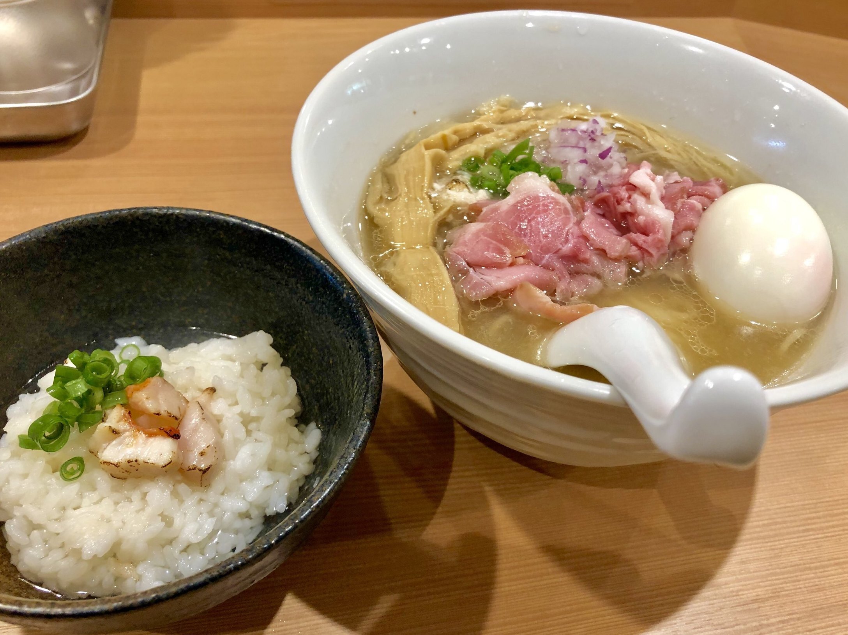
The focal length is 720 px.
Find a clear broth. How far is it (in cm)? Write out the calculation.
Location: (642, 291)
Endpoints: (360, 230), (808, 348)
Size in pixels = √((808 − 360)² + (348 − 230)²) = 463 px
Physical size ≈ 15.9 cm
Depth = focal length × physical size ÷ size in pixels = 720 × 15.9 ÷ 463 = 24.7 cm
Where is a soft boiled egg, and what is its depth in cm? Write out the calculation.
Location: (764, 254)
Endpoints: (710, 207), (823, 307)
Size in pixels = √((823 − 710)² + (307 − 207)²) = 151 px
Physical size ≈ 5.2 cm
Depth = focal length × physical size ÷ size in pixels = 720 × 5.2 ÷ 151 = 24.8 cm
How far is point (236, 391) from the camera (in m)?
0.24
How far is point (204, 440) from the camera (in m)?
0.22
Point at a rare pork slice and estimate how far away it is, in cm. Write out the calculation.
Location: (574, 237)
Endpoints: (449, 270), (724, 191)
Size in pixels = √((724 − 449)² + (270 − 191)²) = 286 px
Physical size ≈ 10.4 cm
Depth = focal length × physical size ÷ size in pixels = 720 × 10.4 ÷ 286 = 26.2 cm
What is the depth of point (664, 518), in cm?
23.4
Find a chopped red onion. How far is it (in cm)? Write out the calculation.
Location: (585, 153)
Endpoints: (548, 134), (622, 175)
Size in pixels = √((622 − 548)² + (175 − 134)²) = 85 px
Physical size ≈ 3.5 cm
Depth = focal length × physical size ÷ size in pixels = 720 × 3.5 ÷ 85 = 29.6 cm
